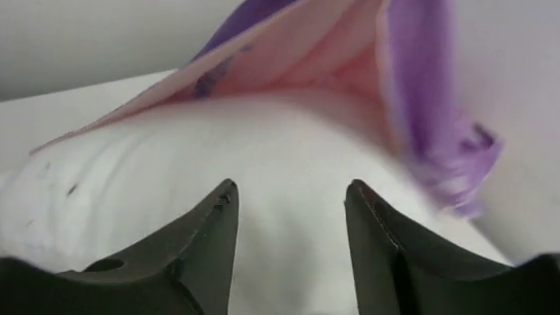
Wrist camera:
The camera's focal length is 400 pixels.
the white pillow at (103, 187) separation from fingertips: 149 millimetres.
